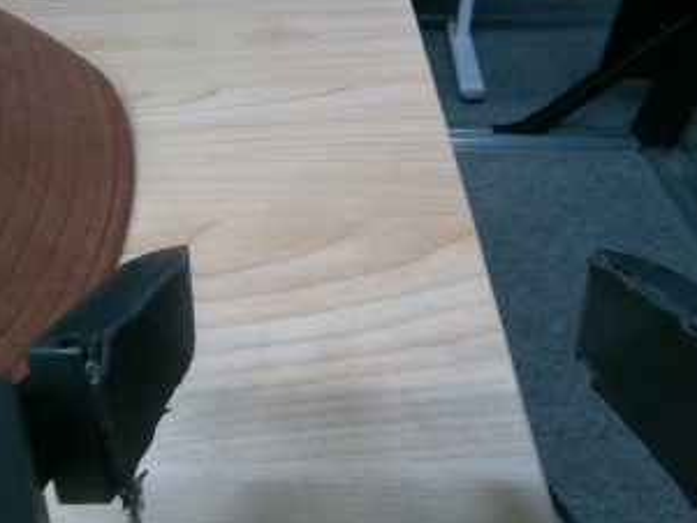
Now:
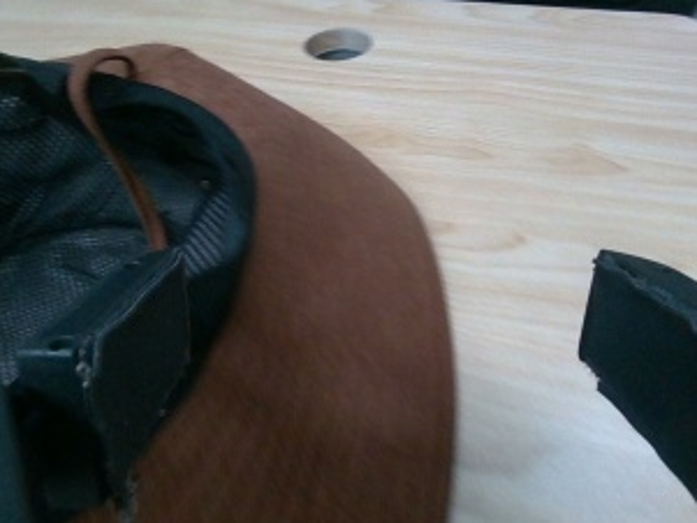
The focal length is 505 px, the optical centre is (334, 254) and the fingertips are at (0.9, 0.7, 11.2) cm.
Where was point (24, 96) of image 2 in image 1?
out of view
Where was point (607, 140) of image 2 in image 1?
[301, 20]
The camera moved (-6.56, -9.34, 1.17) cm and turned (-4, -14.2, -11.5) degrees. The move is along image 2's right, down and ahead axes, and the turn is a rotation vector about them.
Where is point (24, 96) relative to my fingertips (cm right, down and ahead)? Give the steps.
Same point in image 1: out of view, so can't triangulate
Estimated depth: about 20.7 cm
Right of the camera: about -12.9 cm
Down from the camera: about -6.6 cm
From the fingertips = (right, down, depth) - fingertips = (-12.9, -6.6, 20.7) - (0.9, 0.7, 11.2) = (-13.8, -7.3, 9.5) cm
Would closing now pinch that exact spot? no
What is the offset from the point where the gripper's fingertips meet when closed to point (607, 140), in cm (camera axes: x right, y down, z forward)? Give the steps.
Same point in image 1: (301, 20)
Lens distortion: small
Corrected for the turn = (301, 20) rotated by (4, 14.2, 11.5) degrees = (482, -20)
Parallax in y = -20 - 140 = -160 px
Pixels from centre = -20 - 254 = -274 px
Depth = (focal length * move down - pixels from centre * move ahead) / parallax = (505 * (-9.34) - (-274) * 1.17) / (-160) = (-4716.7 - (-320.58)) / (-160) = -4396.12 / (-160) = 27.5 cm
Right of the camera: about 15.0 cm
Down from the camera: about -6.3 cm
From the fingertips = (right, down, depth) - fingertips = (15.0, -6.3, 27.5) - (0.9, 0.7, 11.2) = (14.1, -7.0, 16.3) cm
Would closing now pinch that exact spot? no
